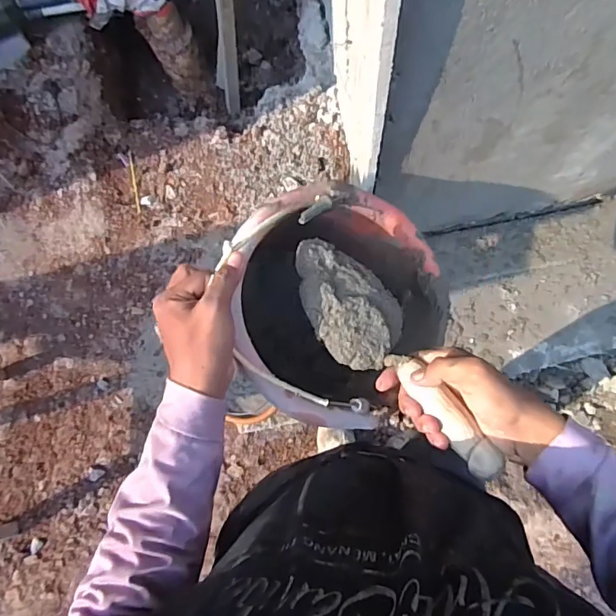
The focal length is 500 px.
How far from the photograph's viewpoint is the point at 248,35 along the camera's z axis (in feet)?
7.111

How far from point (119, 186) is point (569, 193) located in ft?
4.459

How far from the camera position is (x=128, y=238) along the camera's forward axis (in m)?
1.602

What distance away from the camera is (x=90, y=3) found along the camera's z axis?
162.4 cm

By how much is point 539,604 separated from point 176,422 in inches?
11.40

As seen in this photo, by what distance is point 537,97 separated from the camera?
0.803 meters

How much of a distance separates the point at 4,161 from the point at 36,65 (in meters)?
0.337

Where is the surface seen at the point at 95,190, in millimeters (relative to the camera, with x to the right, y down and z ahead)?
(-672, -373, 1636)

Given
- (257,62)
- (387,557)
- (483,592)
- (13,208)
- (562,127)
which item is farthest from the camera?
(257,62)

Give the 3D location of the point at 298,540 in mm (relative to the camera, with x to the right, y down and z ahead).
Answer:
(-6, 162, 347)

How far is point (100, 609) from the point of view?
1.275ft

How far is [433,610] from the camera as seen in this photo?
0.277 metres

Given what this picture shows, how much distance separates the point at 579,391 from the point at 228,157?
4.363 ft

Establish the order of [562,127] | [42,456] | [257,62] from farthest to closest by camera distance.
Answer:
[257,62]
[42,456]
[562,127]

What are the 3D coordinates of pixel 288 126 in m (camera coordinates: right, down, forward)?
(-0.058, -0.584, 1.617)

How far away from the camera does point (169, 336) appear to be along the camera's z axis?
1.443 ft

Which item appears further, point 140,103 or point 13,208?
point 140,103

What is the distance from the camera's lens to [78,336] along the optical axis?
61.01 inches

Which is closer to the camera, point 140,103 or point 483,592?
point 483,592

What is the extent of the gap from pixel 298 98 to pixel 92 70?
70.4cm

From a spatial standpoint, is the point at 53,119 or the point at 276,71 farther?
the point at 276,71

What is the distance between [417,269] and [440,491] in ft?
0.991

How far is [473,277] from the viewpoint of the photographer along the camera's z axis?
1.488 meters
